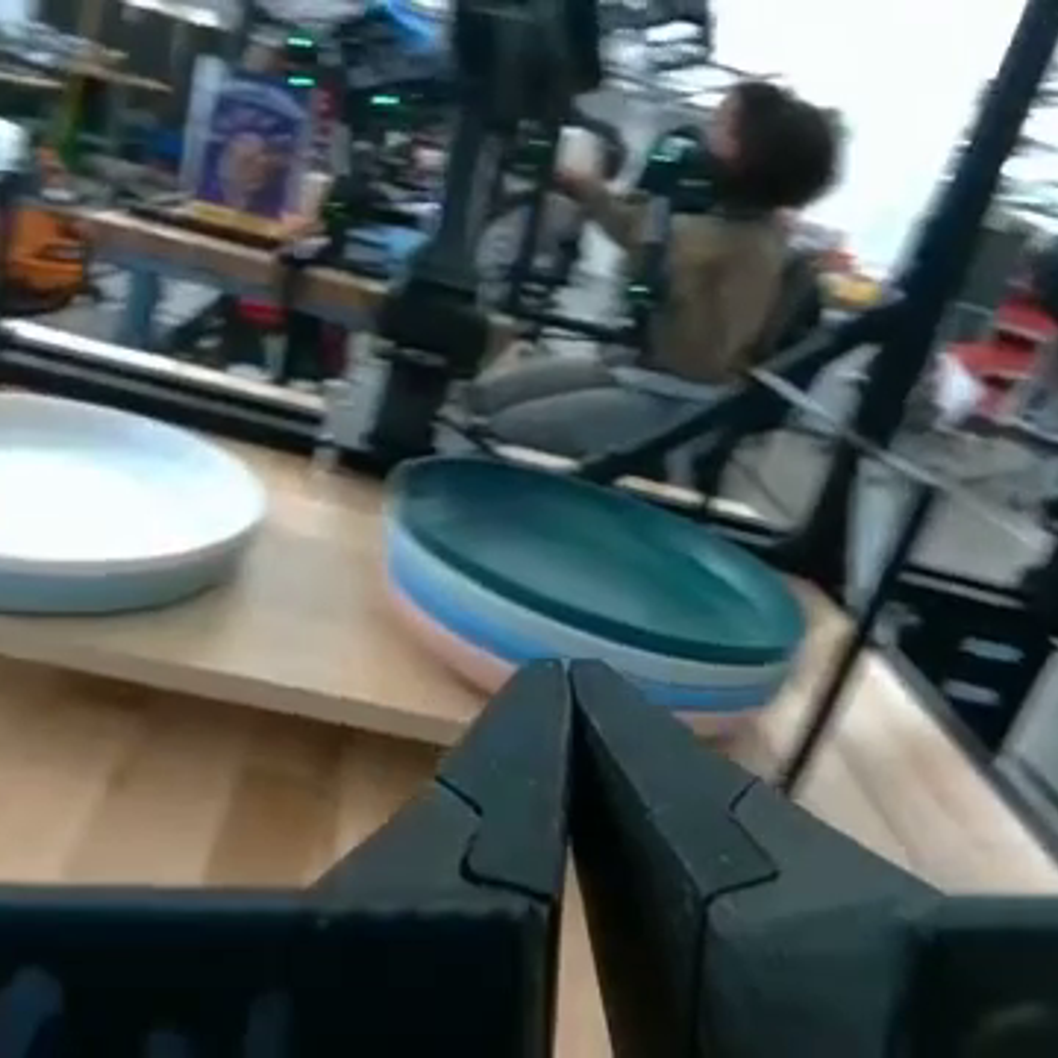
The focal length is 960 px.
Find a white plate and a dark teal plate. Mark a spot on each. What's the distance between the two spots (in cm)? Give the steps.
White plate: pixel (16, 483), depth ≈ 43.5 cm
Dark teal plate: pixel (551, 539), depth ≈ 45.9 cm
Offset in the image plane ≈ 24.9 cm
Depth offset = 45.9 - 43.5 = 2.4 cm
Distance = sqrt(offset in the image plane^2 + depth offset^2) = sqrt(24.9^2 + 2.4^2) = 25.0 cm
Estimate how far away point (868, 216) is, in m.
4.289
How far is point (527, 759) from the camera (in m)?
0.077
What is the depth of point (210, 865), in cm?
32.3
